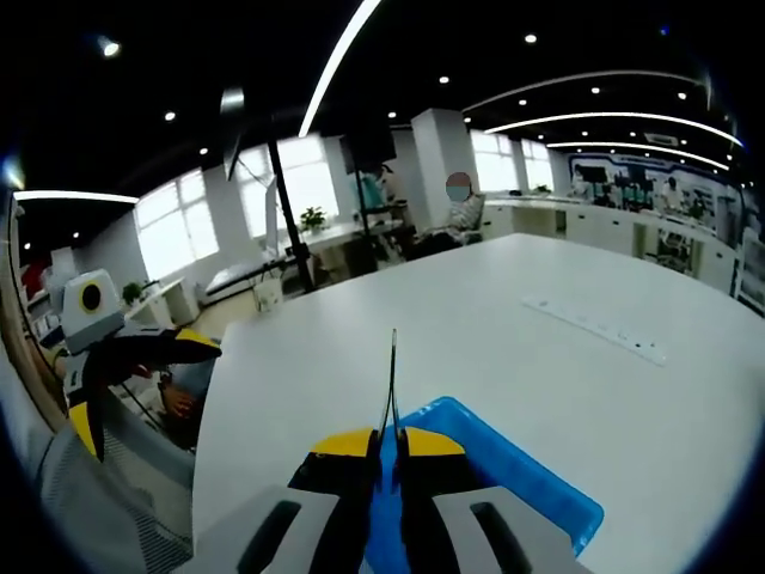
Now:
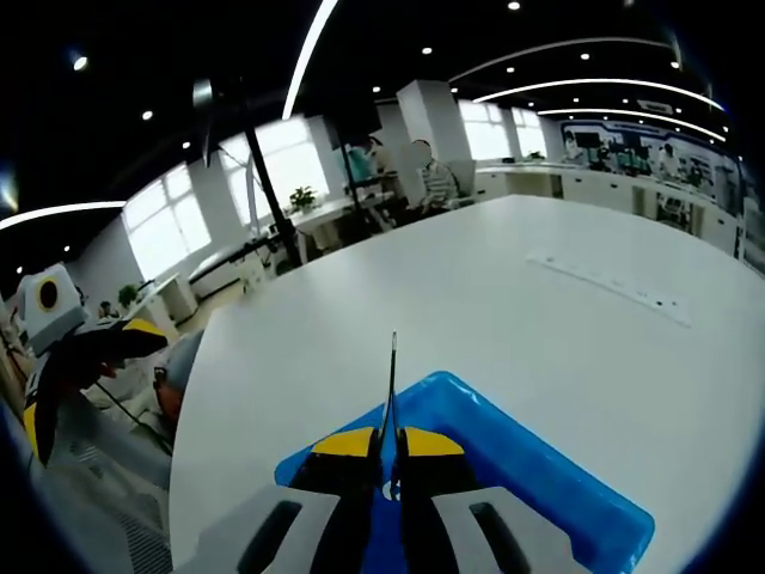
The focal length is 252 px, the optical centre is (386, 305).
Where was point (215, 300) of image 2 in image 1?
[220, 310]
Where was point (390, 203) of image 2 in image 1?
[398, 231]
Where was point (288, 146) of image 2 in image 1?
[303, 164]
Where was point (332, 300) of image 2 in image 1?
[347, 328]
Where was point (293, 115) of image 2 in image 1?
[310, 133]
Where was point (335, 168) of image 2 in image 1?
[347, 191]
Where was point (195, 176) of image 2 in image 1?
[209, 183]
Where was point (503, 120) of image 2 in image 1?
[513, 152]
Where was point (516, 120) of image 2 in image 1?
[526, 152]
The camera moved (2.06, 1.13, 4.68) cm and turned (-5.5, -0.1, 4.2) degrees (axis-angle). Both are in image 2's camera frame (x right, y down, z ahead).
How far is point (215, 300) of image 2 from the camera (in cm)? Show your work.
In image 1: (220, 310)
Lens distortion: too large to triangulate
Estimated depth: about 322.6 cm
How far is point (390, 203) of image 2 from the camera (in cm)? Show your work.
In image 1: (398, 231)
Lens distortion: small
Without the rotation = (398, 231) rotated by (5.5, 0.1, -4.2) degrees = (392, 203)
Shift in x = 392 - 390 = 2 px, too small to triangulate
Estimated depth: about 224.1 cm
